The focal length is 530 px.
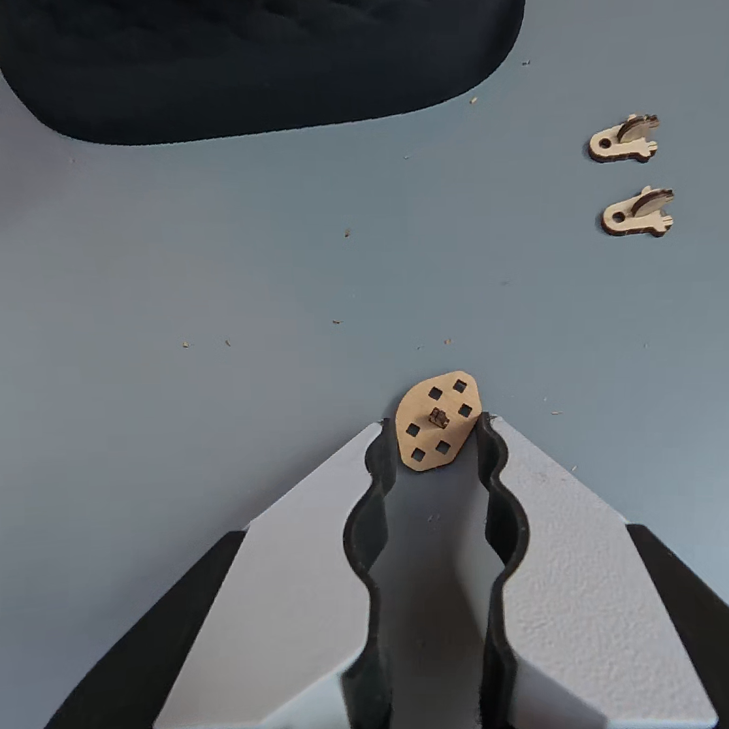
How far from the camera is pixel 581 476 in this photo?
0.142 m

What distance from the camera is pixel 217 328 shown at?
18.3 cm

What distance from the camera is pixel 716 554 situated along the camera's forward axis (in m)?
0.126

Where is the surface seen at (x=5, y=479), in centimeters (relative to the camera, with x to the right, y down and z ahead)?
(-10.8, 3.7, 17.7)

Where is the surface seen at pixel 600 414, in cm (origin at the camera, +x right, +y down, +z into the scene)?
(7.1, 1.5, 14.8)

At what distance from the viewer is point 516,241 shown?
0.574 ft

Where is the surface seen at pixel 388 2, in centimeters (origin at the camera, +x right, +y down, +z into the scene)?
(1.1, -11.2, 19.4)

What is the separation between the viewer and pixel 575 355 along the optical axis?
6.16 inches

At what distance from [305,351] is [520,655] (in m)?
0.125

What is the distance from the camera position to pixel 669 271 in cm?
16.1

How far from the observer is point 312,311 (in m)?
0.179

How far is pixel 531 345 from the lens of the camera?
160 mm

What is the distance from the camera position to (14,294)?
203 millimetres
